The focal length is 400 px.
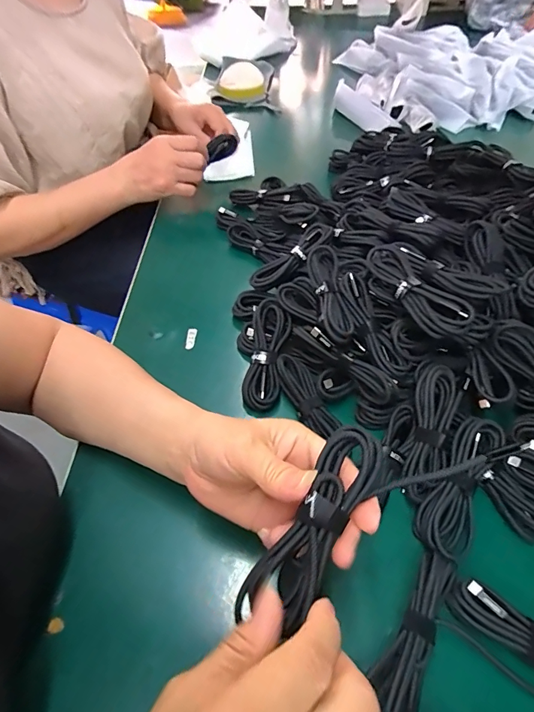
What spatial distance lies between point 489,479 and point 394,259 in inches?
8.16

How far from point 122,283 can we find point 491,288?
0.577 m

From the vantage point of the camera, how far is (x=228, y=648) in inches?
6.57

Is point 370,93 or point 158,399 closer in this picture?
point 158,399

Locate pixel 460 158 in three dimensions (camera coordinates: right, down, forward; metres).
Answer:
(0.268, -0.273, 0.560)

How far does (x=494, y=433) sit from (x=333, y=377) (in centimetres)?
14.0

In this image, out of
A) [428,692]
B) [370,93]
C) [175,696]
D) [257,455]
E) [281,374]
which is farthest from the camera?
[370,93]

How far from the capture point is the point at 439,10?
1160 mm

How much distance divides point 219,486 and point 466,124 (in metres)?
0.788

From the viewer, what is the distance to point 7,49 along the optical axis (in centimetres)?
47.5

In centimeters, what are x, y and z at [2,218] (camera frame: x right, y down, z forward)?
(-33.8, -17.6, 51.8)

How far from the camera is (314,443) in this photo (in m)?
0.252

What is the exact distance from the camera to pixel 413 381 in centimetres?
37.6

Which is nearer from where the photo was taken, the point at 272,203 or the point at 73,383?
the point at 73,383

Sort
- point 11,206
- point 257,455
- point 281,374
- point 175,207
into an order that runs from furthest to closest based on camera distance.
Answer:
point 175,207, point 11,206, point 281,374, point 257,455

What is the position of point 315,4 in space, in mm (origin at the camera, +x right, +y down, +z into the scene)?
(144, -1037, 1194)

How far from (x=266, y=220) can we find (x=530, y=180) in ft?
1.113

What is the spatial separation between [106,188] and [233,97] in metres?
0.428

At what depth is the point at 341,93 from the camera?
763mm

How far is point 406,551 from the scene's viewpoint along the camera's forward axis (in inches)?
11.96

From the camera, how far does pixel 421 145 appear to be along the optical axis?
0.569 m

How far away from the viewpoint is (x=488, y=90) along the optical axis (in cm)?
72.6

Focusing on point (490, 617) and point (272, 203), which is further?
point (272, 203)
